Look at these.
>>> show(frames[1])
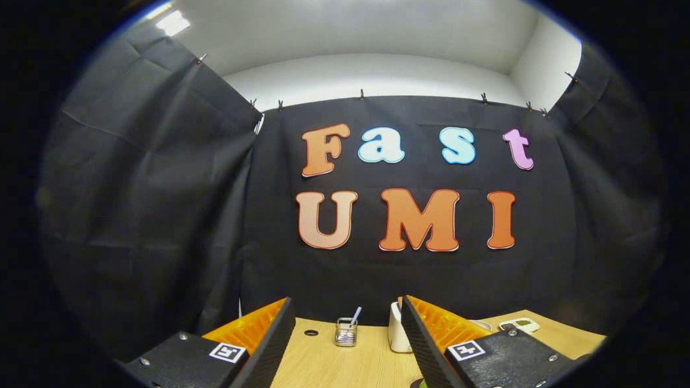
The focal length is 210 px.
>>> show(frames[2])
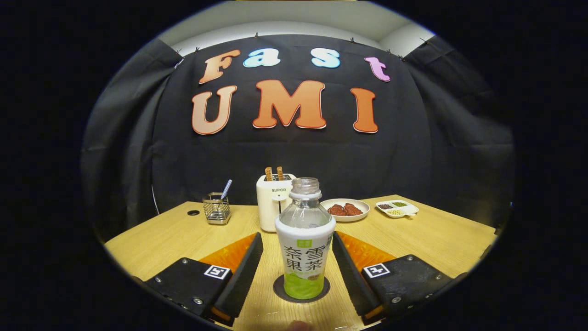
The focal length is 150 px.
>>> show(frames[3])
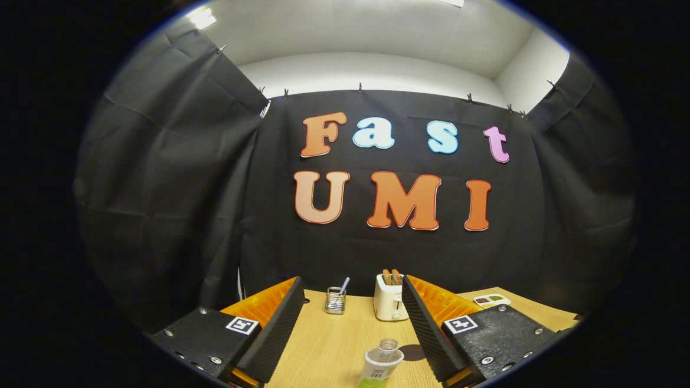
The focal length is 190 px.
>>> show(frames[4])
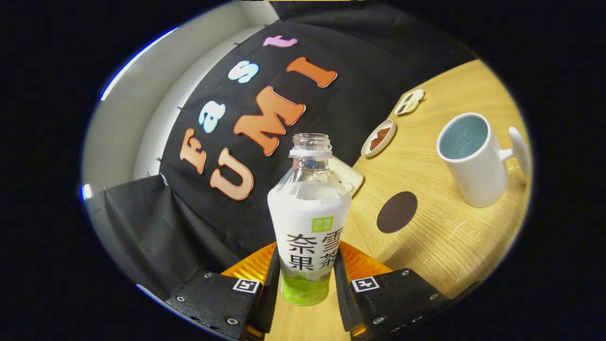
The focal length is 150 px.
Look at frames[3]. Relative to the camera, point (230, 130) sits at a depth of 34 in.
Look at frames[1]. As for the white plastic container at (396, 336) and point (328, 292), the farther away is point (328, 292).
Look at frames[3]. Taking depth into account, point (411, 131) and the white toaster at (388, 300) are 37 in apart.
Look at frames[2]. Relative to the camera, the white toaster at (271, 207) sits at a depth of 15 in.
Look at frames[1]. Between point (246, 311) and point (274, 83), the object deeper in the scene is point (274, 83).
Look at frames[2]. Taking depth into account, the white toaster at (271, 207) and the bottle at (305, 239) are 11 in apart.
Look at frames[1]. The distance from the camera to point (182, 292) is 23 in.
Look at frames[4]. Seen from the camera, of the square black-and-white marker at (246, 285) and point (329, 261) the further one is point (329, 261).
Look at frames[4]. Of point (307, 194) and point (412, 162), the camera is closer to point (307, 194).
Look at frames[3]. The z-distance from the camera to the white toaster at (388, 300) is 21 in.
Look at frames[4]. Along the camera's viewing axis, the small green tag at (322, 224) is 4 in out.
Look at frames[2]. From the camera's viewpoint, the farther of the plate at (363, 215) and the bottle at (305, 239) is the plate.
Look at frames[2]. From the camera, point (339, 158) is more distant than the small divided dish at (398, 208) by 9 in.
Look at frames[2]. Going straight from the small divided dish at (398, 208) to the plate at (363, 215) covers 7 in.
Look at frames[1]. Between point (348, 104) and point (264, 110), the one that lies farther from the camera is point (264, 110).
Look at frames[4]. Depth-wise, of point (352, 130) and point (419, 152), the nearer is point (419, 152).
